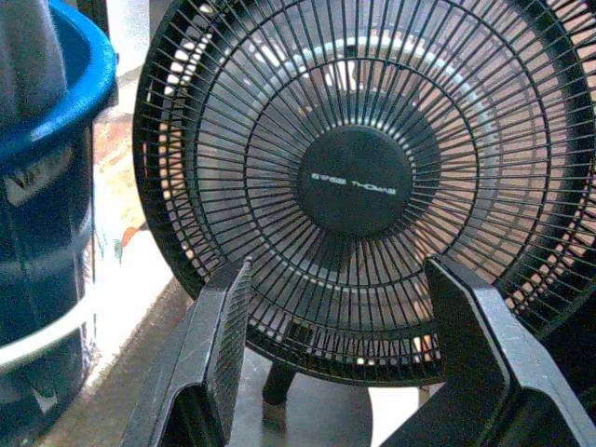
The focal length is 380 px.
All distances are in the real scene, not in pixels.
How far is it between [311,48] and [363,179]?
9.4cm

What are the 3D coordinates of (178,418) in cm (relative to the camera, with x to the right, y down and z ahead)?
(-2.1, 3.5, 6.7)

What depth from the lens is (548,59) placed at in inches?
8.96

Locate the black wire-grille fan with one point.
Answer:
[372, 178]

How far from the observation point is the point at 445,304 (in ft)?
0.324

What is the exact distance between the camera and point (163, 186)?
11.89 inches

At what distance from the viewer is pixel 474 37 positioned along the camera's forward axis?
233mm

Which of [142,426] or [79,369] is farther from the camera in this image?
[79,369]

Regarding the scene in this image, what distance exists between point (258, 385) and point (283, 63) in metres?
0.536

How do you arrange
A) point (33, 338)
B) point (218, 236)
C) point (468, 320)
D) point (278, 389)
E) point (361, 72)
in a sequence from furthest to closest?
point (278, 389)
point (218, 236)
point (361, 72)
point (33, 338)
point (468, 320)

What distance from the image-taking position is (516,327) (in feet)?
0.255

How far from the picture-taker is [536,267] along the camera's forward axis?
0.881 ft

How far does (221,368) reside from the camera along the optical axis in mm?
78

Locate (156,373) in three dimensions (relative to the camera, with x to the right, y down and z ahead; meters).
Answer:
(-0.027, 0.029, 0.073)

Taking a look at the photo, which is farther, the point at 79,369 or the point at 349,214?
the point at 79,369

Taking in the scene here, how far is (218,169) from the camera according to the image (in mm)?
295

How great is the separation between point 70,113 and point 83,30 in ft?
0.298

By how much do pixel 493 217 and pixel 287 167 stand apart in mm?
151
